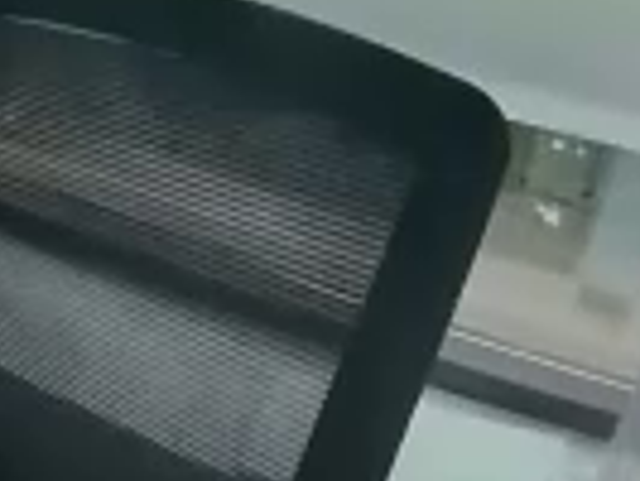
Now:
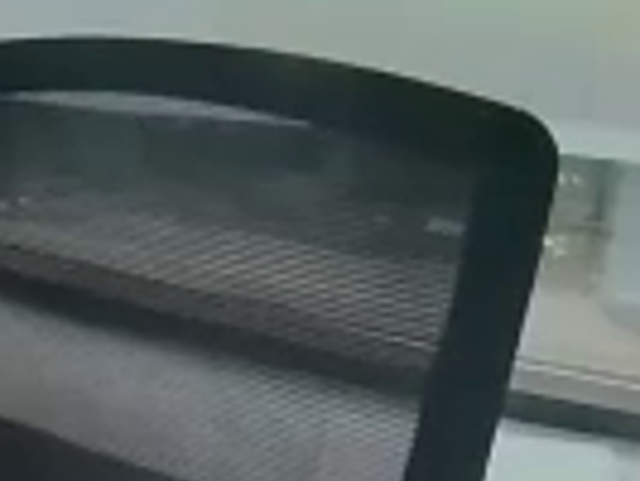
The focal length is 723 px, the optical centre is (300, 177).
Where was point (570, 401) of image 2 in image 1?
[521, 384]
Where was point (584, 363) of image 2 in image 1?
[543, 346]
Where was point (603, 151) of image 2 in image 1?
[585, 130]
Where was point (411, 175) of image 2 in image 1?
[353, 128]
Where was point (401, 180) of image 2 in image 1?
[334, 148]
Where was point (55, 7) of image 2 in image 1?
out of view
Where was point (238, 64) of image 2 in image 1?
out of view
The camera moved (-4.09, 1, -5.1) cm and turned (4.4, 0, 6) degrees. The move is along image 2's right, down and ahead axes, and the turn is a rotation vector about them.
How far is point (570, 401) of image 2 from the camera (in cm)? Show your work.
In image 1: (521, 384)
Lens distortion: too large to triangulate
Depth by eye ≈ 104.0 cm
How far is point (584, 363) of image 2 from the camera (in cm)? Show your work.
In image 1: (543, 346)
Lens distortion: too large to triangulate
Depth by eye ≈ 112.9 cm
